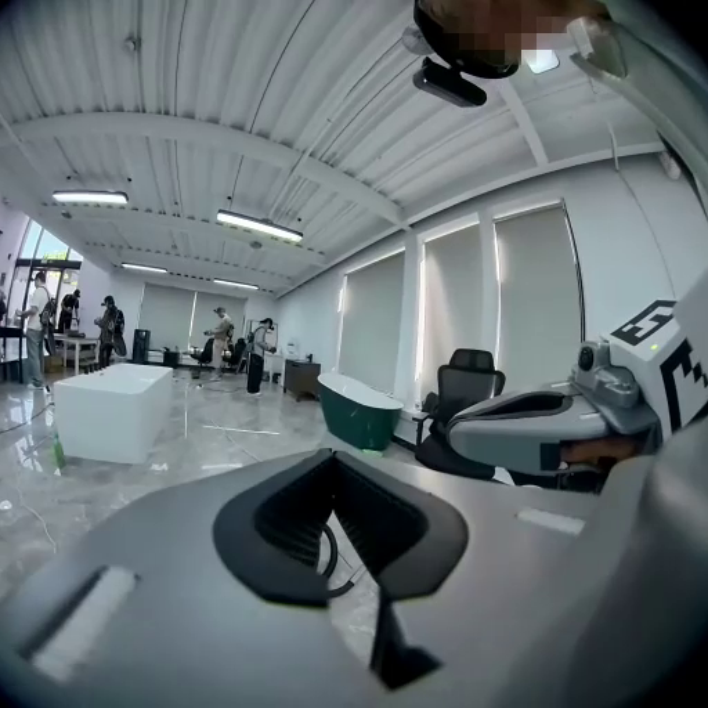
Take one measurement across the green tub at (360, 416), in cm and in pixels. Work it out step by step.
Physical size ≈ 96.8 cm
Opposite edges: (320, 395), (393, 432)
Size in the image = sqrt((393 - 320)^2 + (432 - 395)^2) = 82 px
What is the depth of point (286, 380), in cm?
449.4
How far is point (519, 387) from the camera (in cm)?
150.8
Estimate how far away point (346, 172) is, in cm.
185.1
